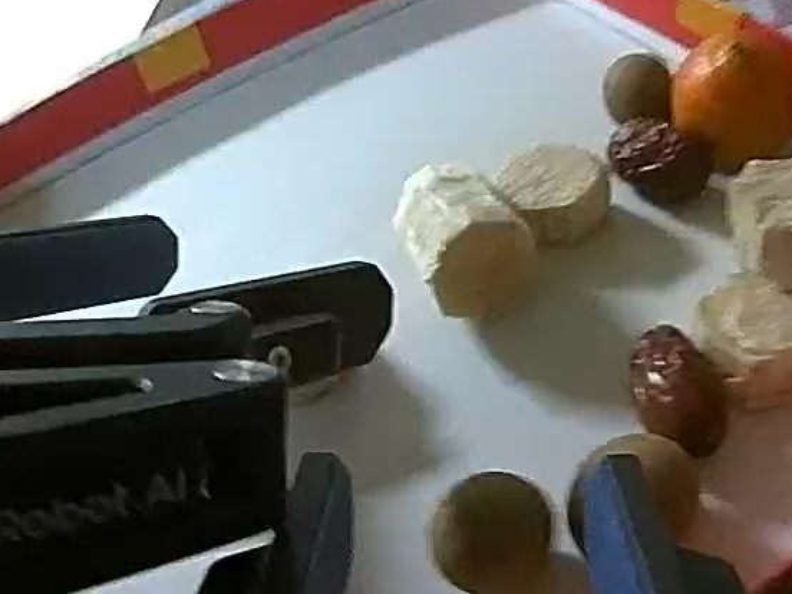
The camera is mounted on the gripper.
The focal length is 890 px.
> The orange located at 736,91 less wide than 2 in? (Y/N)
Y
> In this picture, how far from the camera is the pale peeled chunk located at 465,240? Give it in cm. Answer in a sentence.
The pale peeled chunk located at 465,240 is at a depth of 18.6 cm.
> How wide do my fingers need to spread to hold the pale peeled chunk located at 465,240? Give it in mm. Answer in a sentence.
A grasp on the pale peeled chunk located at 465,240 requires a jaw opening of about 24 mm.
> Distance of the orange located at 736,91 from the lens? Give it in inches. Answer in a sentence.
The orange located at 736,91 lies at roughly 8.0 in from the camera.
